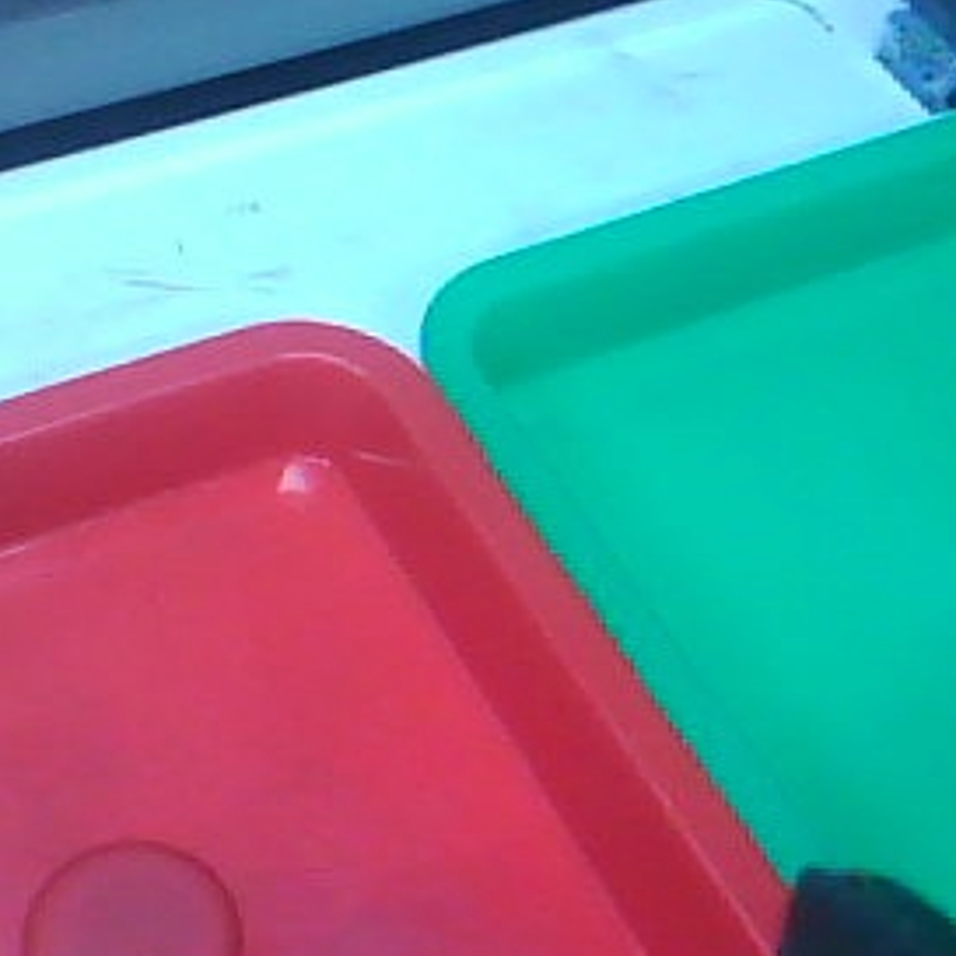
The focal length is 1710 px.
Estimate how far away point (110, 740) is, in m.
0.407
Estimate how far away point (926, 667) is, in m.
0.442
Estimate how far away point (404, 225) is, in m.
0.523
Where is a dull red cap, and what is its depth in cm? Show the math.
Pixel: (134, 926)
Endpoints: (26, 943), (239, 943)
Apparent size = 239 - 26 = 213 px
True size ≈ 3.7 cm
Depth = focal length * true size / apparent size = 1710 * 3.7 / 213 = 29.7 cm
